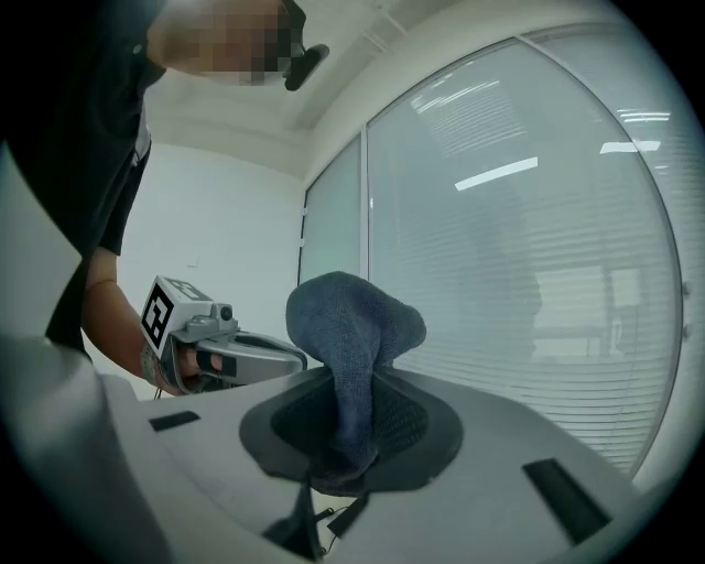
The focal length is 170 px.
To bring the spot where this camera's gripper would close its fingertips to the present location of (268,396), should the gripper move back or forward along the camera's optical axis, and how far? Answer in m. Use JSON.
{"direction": "back", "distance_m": 0.047}

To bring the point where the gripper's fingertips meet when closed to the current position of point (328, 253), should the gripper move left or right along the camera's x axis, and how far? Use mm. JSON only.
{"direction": "left", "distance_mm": 158}

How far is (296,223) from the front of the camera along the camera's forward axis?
1521mm

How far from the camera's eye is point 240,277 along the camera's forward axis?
1.206m

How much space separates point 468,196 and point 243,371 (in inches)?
26.32

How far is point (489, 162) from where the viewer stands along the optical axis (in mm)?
370

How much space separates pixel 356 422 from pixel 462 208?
0.605 m

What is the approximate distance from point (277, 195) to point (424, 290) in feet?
5.137

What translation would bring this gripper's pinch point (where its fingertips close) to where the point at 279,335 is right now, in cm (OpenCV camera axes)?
(-64.7, 41.3, 125.3)

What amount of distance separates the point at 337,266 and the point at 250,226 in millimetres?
928

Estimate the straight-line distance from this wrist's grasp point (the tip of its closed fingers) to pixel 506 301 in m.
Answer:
0.482

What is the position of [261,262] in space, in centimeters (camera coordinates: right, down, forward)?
(-78.7, -17.0, 131.5)

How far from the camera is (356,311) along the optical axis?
0.330 ft

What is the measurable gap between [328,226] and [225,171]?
115.8cm

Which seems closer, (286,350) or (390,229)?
(286,350)

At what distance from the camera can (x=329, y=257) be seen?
3.518 feet

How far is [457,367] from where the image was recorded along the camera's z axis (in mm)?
434

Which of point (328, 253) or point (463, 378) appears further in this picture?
point (328, 253)

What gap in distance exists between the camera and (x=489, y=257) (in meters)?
0.394

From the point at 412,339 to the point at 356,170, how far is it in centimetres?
110.1

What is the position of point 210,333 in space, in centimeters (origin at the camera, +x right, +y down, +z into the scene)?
(-15.5, 5.5, 14.5)

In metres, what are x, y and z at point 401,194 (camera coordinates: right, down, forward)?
(0.206, -0.379, 0.652)

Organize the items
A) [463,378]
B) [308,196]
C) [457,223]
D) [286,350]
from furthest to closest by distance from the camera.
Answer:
1. [308,196]
2. [457,223]
3. [463,378]
4. [286,350]

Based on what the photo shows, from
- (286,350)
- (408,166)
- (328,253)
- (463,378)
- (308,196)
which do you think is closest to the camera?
(286,350)

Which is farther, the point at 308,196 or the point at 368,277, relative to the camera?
the point at 308,196

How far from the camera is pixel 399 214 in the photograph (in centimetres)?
66.0

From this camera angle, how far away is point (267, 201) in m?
1.358
